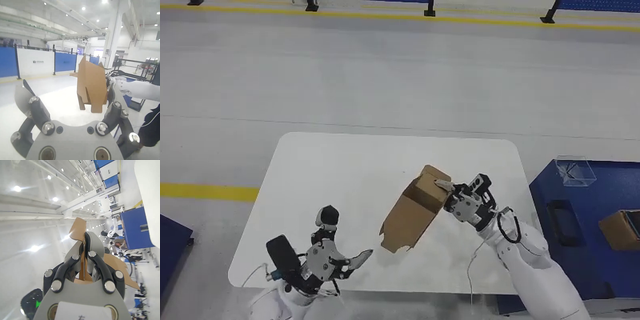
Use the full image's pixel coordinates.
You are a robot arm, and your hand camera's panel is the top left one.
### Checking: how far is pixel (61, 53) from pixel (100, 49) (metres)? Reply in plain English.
Somewhere around 4.24m.

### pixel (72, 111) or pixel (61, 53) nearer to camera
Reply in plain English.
It's pixel (72, 111).

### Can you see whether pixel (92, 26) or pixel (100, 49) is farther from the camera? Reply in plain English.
It would be pixel (100, 49).

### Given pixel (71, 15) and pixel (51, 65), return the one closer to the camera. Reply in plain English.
Closer: pixel (51, 65)

